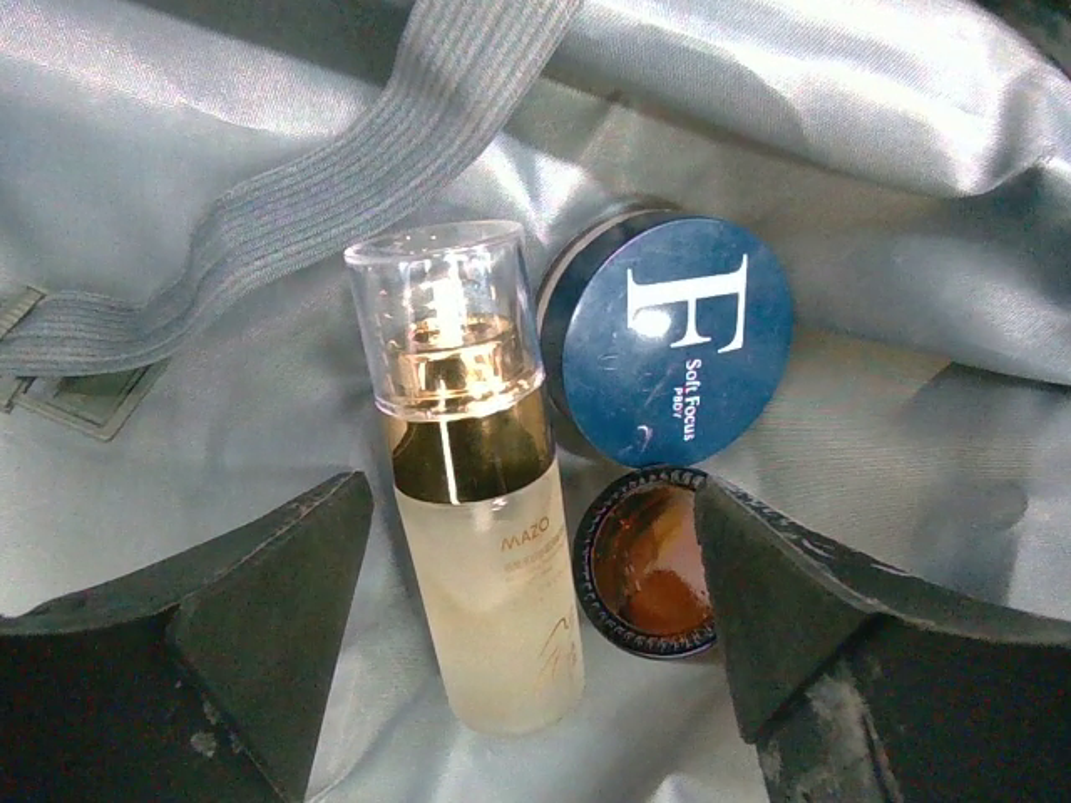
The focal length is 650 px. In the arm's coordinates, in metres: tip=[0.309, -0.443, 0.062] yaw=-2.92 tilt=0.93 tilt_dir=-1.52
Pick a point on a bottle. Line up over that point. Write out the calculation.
Bottle: at (440, 291)
Going straight down, the gripper lands at: (529, 492)
Offset right in the image ≈ -0.023 m
Offset up in the image ≈ 0.040 m
Image right, in the arm's axes = (cos(yaw), sin(yaw)) = (cos(-2.92), sin(-2.92)) = (-0.976, -0.220)
Image up, in the arm's axes = (-sin(yaw), cos(yaw)) = (0.220, -0.976)
Move = offset right * image right + offset up * image up = -0.023 * (-0.976, -0.220) + 0.040 * (0.220, -0.976) = (0.031, -0.034) m
Goal = tip + move = (0.309, -0.443) + (0.031, -0.034) = (0.340, -0.477) m
Length of the move = sqrt(0.031^2 + (-0.034)^2) = 0.046 m
Lined up to begin with (within 0.02 m)? 0.046 >= 0.02, so no
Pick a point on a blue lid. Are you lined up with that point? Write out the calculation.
Blue lid: at (666, 310)
Going straight down, the gripper lands at: (529, 492)
Offset right in the image ≈ 0.031 m
Offset up in the image ≈ 0.042 m
Image right, in the arm's axes = (cos(yaw), sin(yaw)) = (cos(-2.92), sin(-2.92)) = (-0.976, -0.220)
Image up, in the arm's axes = (-sin(yaw), cos(yaw)) = (0.220, -0.976)
Move = offset right * image right + offset up * image up = 0.031 * (-0.976, -0.220) + 0.042 * (0.220, -0.976) = (-0.021, -0.048) m
Goal = tip + move = (0.309, -0.443) + (-0.021, -0.048) = (0.288, -0.491) m
Length of the move = sqrt((-0.021)^2 + (-0.048)^2) = 0.052 m
Lined up (within 0.02 m)? 0.052 >= 0.02, so no
